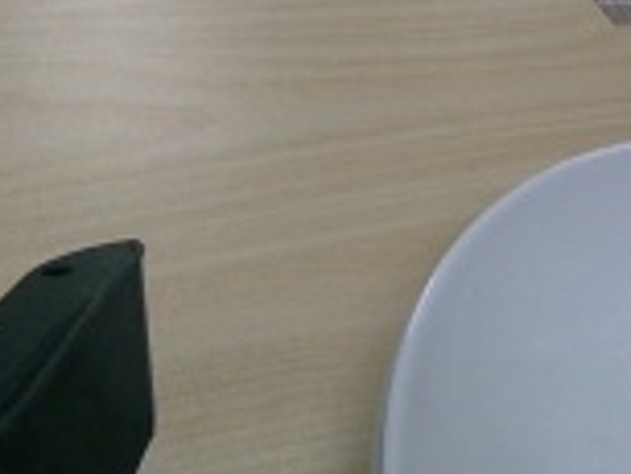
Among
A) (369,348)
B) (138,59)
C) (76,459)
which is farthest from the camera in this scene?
(138,59)

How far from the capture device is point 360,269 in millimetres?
200

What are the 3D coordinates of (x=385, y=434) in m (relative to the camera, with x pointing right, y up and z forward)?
(0.012, -0.032, 0.146)

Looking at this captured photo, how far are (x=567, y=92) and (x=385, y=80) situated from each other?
0.177 feet

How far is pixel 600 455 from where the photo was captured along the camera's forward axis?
0.168m

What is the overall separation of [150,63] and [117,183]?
0.048m

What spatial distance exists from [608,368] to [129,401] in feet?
0.387

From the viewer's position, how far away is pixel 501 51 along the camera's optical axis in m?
0.267

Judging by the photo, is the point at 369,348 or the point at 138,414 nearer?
the point at 138,414

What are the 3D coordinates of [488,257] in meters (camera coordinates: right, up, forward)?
(0.035, -0.004, 0.179)

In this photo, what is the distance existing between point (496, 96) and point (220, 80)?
77 mm

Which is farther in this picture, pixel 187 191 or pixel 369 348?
pixel 187 191

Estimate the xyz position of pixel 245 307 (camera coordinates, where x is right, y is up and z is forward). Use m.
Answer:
(-0.014, -0.015, 0.189)

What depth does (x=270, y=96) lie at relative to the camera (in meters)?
0.239

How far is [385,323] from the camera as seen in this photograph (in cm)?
18.9

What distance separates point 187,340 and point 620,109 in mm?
147

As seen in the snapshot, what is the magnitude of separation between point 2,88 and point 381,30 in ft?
0.355

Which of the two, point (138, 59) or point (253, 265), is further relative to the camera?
point (138, 59)

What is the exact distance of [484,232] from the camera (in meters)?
0.181

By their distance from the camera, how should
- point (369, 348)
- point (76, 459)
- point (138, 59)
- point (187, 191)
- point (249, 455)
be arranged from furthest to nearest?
point (138, 59), point (187, 191), point (369, 348), point (249, 455), point (76, 459)

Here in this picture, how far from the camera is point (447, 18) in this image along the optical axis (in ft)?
0.908

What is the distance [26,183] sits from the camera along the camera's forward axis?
20.8 cm

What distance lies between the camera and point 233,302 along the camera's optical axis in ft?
0.620
